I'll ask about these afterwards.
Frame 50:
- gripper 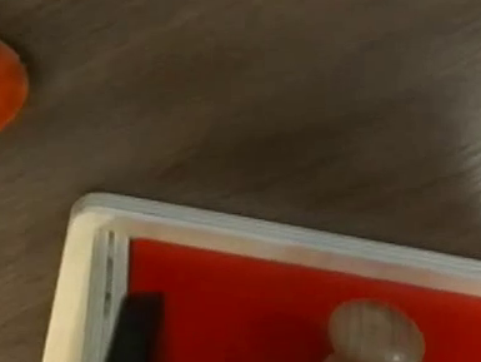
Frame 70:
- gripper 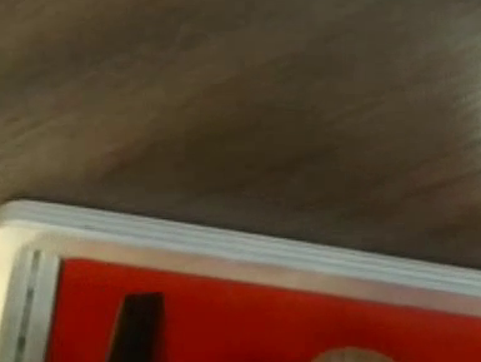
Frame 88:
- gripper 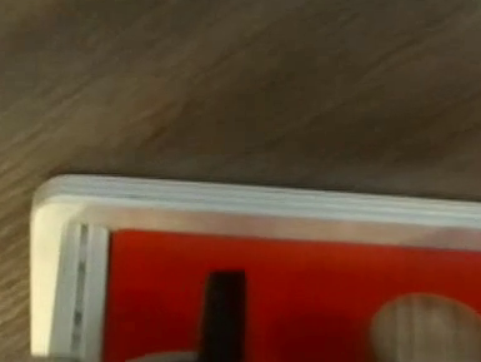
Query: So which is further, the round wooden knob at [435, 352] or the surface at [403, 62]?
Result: the surface at [403, 62]
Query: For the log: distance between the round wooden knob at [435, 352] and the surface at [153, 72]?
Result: around 7.9 centimeters
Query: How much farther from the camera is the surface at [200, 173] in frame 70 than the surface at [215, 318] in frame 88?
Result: 5.2 centimeters
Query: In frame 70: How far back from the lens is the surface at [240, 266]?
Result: around 20.4 centimeters
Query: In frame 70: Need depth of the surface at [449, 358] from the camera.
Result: around 19.7 centimeters
